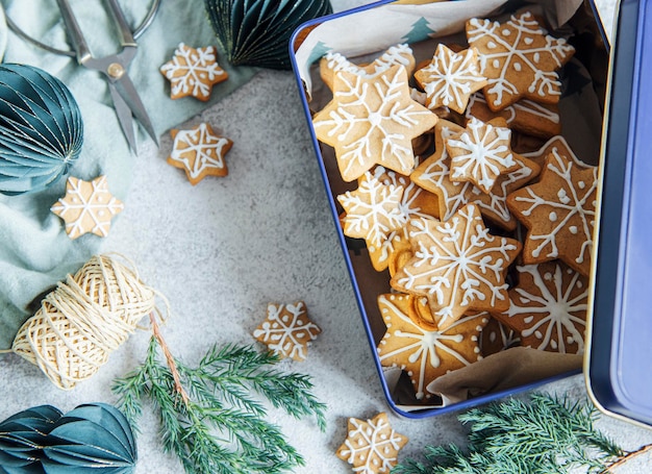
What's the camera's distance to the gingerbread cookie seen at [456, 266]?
57.9 centimeters.

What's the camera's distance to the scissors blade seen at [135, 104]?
62.8 centimeters.

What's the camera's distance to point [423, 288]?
57.5 centimeters.

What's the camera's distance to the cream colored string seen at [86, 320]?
58.5 centimeters.

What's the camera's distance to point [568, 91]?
62.2 centimeters.

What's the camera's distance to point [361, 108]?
58.6 centimeters.

